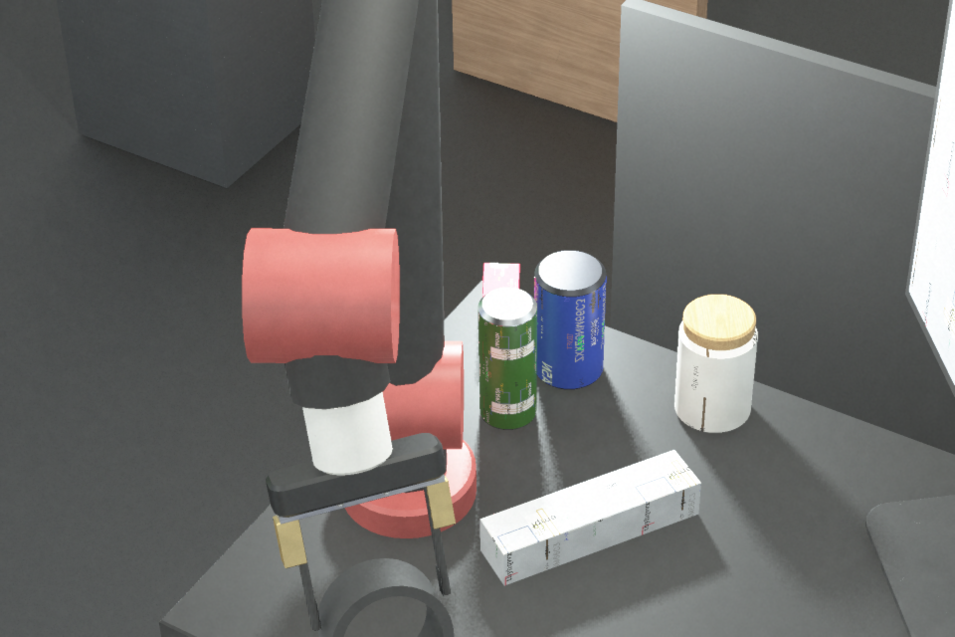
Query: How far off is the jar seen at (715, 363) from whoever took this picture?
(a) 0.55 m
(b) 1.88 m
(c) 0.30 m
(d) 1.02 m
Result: b
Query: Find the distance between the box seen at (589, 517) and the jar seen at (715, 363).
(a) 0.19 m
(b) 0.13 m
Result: a
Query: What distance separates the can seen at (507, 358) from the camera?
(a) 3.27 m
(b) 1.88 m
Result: b
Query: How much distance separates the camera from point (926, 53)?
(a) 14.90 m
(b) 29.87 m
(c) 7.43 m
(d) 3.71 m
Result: d
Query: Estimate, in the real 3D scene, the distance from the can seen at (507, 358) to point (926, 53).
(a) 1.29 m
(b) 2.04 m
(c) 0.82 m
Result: b
